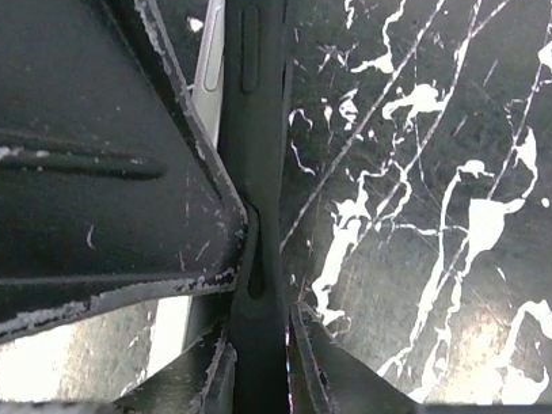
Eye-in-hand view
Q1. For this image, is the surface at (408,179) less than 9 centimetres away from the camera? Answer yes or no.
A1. no

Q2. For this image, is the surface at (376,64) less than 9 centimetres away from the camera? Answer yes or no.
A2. no

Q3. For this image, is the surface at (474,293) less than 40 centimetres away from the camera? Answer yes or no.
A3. yes

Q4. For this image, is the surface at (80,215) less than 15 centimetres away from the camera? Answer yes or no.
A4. yes

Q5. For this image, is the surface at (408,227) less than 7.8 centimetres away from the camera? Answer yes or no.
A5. no

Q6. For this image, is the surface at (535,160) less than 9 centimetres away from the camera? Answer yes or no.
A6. no

